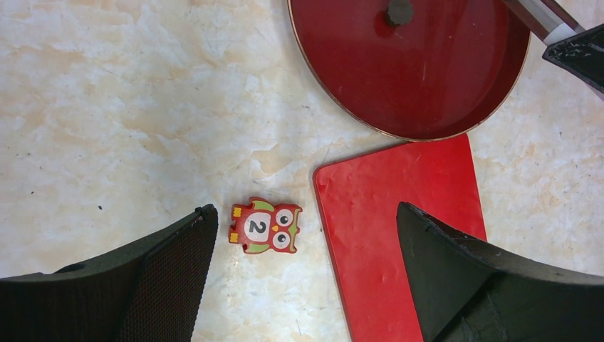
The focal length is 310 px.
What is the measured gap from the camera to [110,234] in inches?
11.28

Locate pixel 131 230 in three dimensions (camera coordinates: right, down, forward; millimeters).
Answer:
(-168, 57, 291)

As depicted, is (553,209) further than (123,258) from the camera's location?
Yes

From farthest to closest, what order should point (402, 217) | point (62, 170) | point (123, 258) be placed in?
point (62, 170) → point (402, 217) → point (123, 258)

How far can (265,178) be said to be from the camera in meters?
0.321

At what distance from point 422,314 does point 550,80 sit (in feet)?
1.478

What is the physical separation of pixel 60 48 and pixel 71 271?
289 mm

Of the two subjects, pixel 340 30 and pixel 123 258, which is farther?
pixel 340 30

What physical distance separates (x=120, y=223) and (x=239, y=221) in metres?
0.112

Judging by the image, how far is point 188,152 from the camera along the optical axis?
0.986 feet

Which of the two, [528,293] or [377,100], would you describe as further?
[377,100]

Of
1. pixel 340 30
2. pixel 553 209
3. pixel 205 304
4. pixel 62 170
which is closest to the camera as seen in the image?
pixel 62 170

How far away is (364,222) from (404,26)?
0.752 ft

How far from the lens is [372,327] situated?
35.7 centimetres

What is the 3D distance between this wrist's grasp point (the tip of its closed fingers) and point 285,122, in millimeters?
190

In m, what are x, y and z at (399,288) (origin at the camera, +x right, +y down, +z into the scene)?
(0.110, 0.140, 0.363)

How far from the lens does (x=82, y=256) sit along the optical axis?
11.08 inches

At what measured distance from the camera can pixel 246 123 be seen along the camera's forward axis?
0.313m

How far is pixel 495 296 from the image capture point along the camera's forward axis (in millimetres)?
72

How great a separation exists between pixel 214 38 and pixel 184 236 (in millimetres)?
252

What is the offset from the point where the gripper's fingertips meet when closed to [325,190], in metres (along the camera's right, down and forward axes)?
(0.019, 0.002, 0.183)

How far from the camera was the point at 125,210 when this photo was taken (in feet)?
0.947

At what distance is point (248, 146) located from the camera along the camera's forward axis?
12.42 inches

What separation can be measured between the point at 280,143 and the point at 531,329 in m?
0.279

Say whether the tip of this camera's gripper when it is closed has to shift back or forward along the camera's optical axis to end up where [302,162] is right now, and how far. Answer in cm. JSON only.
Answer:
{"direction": "forward", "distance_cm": 18.2}

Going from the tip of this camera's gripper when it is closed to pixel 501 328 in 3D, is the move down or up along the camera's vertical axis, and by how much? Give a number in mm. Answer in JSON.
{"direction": "down", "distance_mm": 17}

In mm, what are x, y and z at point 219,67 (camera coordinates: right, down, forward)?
(-87, -103, 304)
